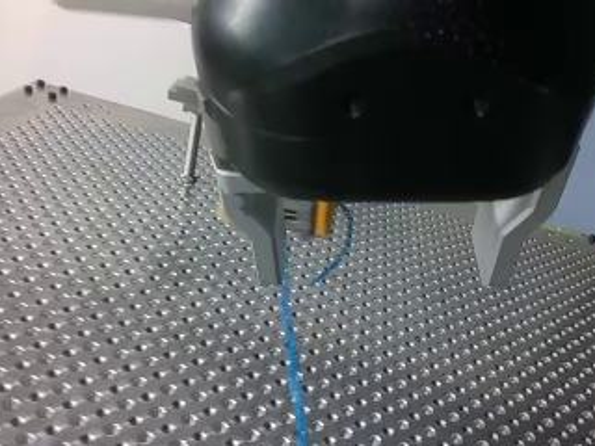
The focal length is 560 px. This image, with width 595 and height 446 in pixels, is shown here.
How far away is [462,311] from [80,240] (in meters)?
0.35

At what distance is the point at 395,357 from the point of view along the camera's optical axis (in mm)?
449

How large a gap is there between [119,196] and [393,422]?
34.9cm

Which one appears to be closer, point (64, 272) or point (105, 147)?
point (64, 272)

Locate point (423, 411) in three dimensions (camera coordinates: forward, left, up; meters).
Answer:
(0.405, -0.092, -0.138)

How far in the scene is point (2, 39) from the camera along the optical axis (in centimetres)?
124.8

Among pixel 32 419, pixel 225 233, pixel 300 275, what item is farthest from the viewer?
pixel 225 233

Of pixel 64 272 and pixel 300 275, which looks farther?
pixel 300 275

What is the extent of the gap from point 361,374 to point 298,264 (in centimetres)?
14.5

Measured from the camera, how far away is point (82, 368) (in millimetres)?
379

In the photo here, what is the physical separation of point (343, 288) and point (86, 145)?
343 millimetres

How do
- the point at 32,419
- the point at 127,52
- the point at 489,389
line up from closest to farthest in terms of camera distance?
the point at 32,419 → the point at 489,389 → the point at 127,52

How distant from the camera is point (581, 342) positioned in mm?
528

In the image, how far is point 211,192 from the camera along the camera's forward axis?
626 millimetres

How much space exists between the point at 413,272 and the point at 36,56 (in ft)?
3.40

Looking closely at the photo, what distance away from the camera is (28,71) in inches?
50.19

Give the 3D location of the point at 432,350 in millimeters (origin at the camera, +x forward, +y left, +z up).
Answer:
(471, -115, -108)

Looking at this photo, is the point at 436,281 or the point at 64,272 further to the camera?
the point at 436,281

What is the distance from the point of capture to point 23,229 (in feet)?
1.61

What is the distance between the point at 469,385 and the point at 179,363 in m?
0.23

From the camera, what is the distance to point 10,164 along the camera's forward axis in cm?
58.3

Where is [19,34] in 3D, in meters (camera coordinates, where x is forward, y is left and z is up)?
(1.236, 0.575, 0.391)

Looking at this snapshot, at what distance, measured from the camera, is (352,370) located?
43.0 centimetres
